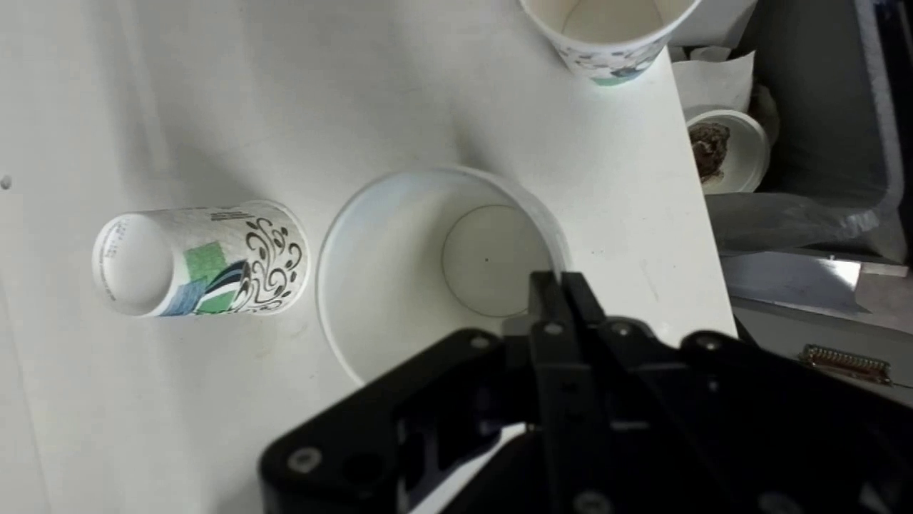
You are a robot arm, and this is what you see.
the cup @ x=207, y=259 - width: 7 cm
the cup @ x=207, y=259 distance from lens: 31 cm
